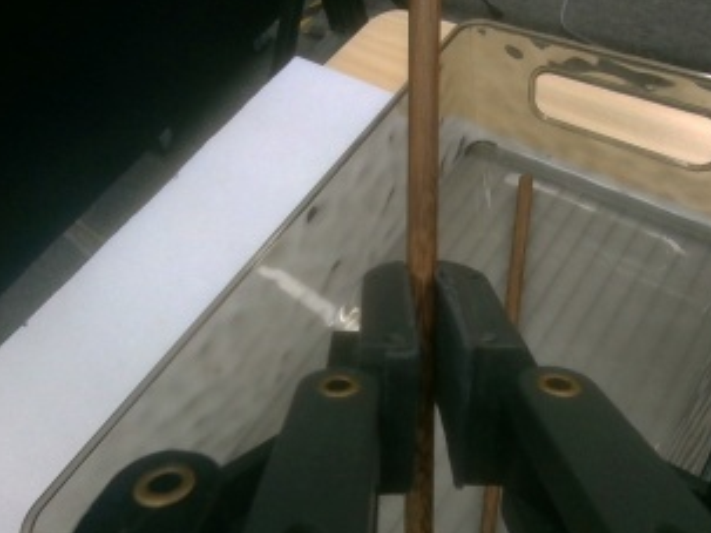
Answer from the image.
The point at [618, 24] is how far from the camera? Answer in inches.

49.4 inches.

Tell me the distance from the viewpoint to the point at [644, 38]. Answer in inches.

47.7 inches.

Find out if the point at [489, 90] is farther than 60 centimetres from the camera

No.

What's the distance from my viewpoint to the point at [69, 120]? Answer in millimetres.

1044 millimetres.

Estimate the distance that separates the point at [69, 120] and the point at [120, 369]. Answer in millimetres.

960 millimetres.

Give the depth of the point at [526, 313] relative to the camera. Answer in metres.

0.230 metres.

